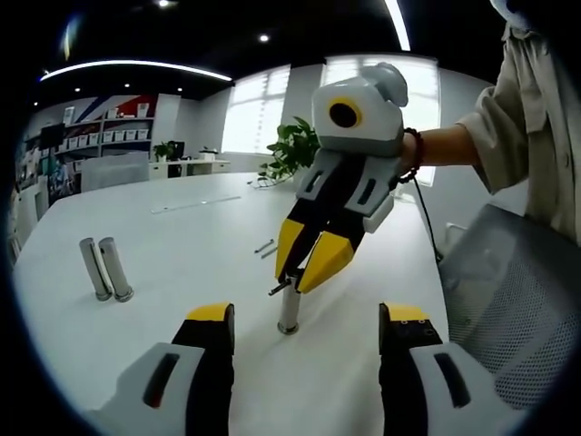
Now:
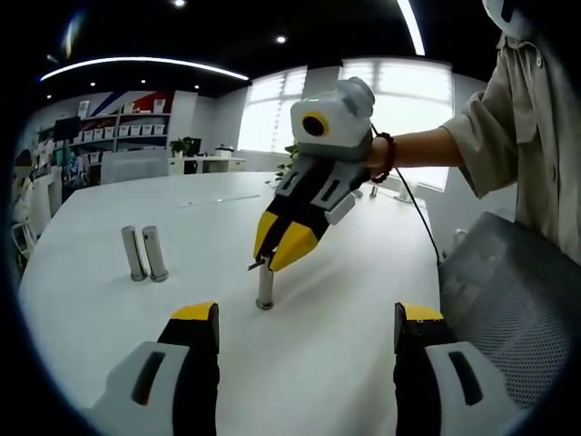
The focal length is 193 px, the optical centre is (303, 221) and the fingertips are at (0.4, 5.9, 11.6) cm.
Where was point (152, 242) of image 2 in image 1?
[110, 256]
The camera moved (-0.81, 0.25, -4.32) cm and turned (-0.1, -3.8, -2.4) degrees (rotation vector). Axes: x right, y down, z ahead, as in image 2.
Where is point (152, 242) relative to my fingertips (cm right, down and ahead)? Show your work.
Match in image 1: (110, 256)
Lens distortion: too large to triangulate
Depth ≈ 16.4 cm
Right of the camera ≈ -16.9 cm
Down from the camera ≈ 2.3 cm
From the fingertips = (right, down, depth) - fingertips = (-16.9, 2.3, 16.4) - (0.4, 5.9, 11.6) = (-17.3, -3.6, 4.8) cm
Would the fingertips close on that exact spot? no
